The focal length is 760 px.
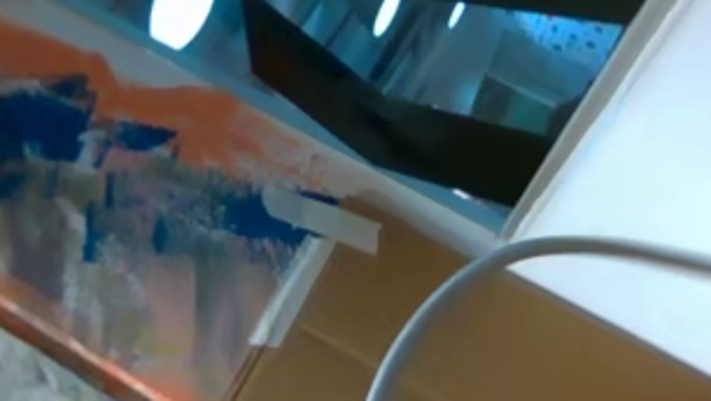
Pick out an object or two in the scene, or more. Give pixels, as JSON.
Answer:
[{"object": "white cable", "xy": [574, 248]}]

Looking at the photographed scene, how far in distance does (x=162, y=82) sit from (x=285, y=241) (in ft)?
1.12

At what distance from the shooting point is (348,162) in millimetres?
1183

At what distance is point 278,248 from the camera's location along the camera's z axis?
3.694 feet

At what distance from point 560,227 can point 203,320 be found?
1.676 feet

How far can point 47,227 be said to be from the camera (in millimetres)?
1126

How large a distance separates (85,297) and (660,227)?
0.78 m

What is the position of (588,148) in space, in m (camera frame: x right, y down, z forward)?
(0.236, -0.053, 0.781)

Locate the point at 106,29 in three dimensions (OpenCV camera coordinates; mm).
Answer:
(-417, -285, 1263)

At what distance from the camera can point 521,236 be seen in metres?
1.04

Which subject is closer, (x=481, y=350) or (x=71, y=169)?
(x=481, y=350)

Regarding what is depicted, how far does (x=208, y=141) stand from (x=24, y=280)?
0.35m

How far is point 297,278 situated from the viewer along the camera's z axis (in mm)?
1107

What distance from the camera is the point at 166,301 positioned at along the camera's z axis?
109.0cm

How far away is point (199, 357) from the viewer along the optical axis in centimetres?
105.9

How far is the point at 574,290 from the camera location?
107.1 centimetres

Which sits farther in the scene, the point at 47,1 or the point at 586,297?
the point at 47,1

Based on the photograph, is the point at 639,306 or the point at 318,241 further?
the point at 318,241
